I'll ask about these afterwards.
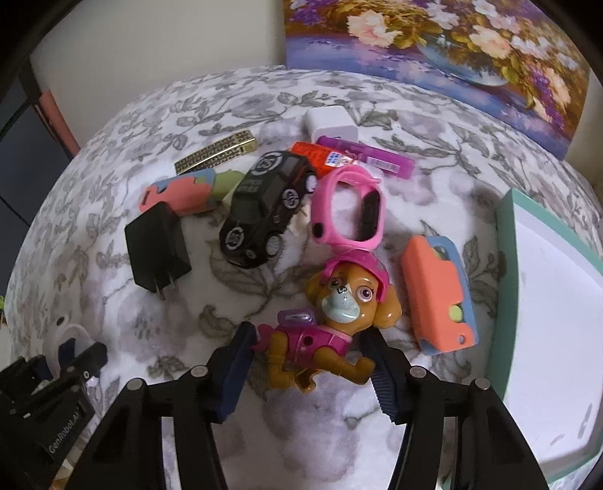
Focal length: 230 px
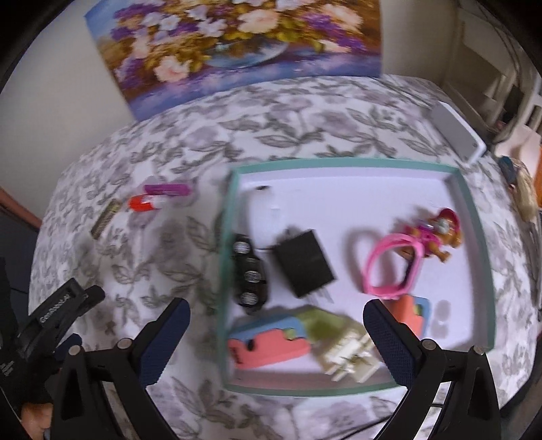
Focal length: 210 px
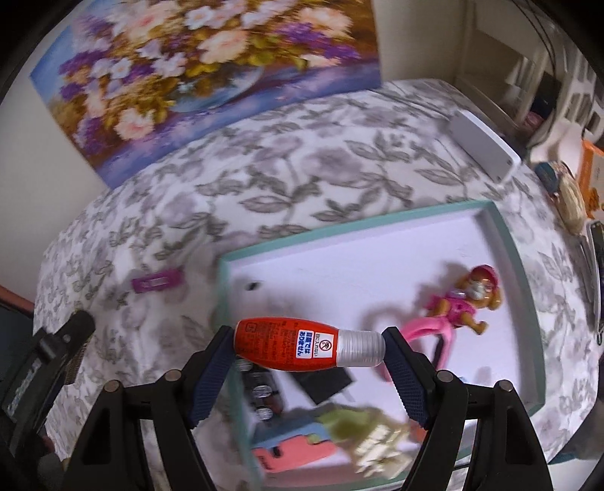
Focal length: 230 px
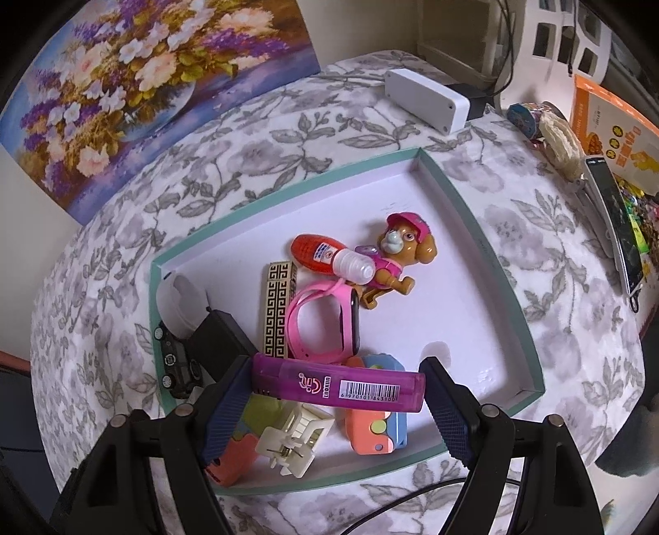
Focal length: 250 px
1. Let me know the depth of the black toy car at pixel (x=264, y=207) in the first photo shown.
10.8cm
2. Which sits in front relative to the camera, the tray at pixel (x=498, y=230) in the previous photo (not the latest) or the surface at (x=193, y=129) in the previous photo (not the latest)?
The tray at pixel (x=498, y=230) in the previous photo (not the latest)
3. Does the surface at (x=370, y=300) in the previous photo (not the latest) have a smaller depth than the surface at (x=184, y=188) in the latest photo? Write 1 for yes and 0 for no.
1
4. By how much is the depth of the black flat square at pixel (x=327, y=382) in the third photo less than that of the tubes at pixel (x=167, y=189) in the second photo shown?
9.7cm
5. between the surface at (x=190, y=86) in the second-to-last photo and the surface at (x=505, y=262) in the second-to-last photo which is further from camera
The surface at (x=190, y=86) in the second-to-last photo
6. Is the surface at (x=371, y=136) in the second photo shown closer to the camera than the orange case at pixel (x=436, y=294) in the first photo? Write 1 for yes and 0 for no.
0
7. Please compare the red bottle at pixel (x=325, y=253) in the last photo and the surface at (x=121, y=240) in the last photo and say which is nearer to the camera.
The red bottle at pixel (x=325, y=253) in the last photo
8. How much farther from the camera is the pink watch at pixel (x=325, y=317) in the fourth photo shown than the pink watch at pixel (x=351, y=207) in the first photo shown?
3.4cm
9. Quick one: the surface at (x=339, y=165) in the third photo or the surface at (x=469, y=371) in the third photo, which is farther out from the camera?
The surface at (x=339, y=165) in the third photo
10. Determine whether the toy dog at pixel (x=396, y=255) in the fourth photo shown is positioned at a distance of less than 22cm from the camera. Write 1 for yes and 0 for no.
1
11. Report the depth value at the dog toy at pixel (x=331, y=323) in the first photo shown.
9.5cm
